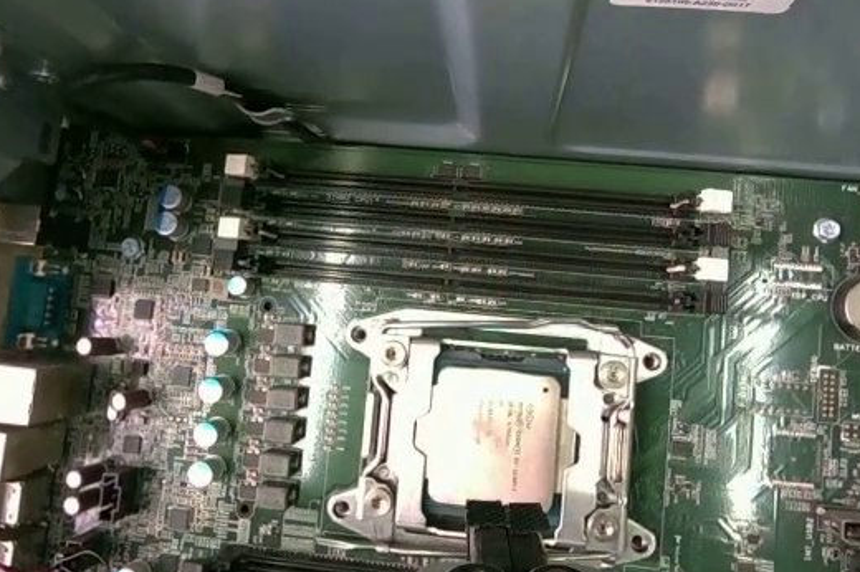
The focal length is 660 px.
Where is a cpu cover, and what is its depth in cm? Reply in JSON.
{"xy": [402, 419], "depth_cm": 20.4}
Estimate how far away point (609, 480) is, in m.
0.199
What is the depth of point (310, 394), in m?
0.214
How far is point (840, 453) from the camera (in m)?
0.200
